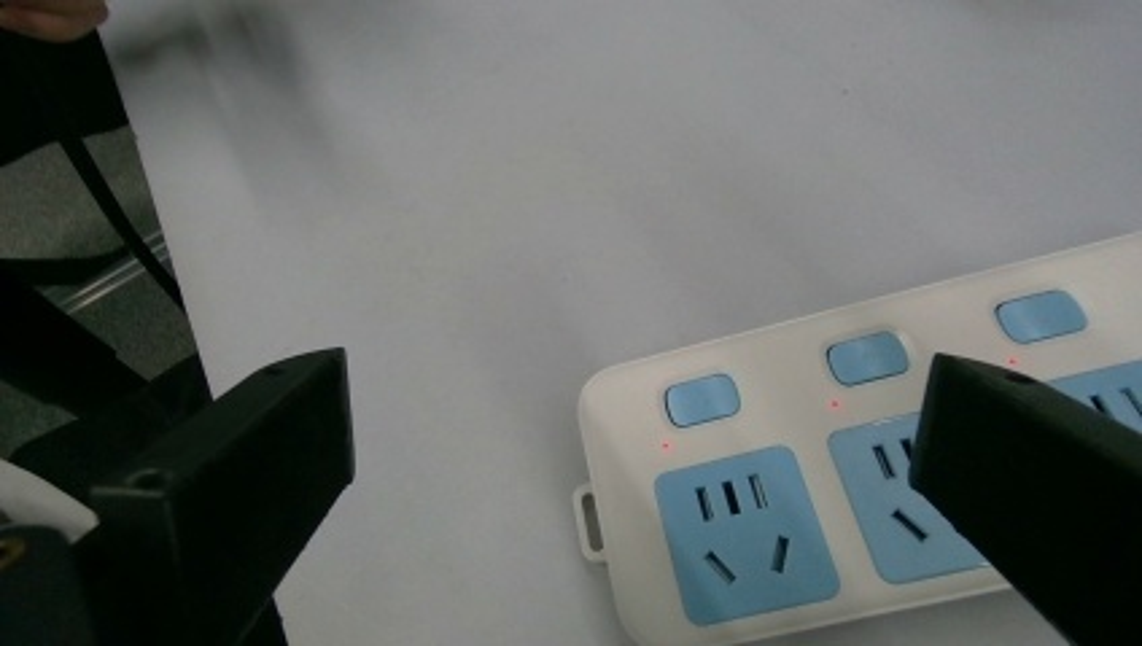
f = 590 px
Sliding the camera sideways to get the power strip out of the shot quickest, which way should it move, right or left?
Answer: Left.
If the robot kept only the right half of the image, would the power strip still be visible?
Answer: Yes.
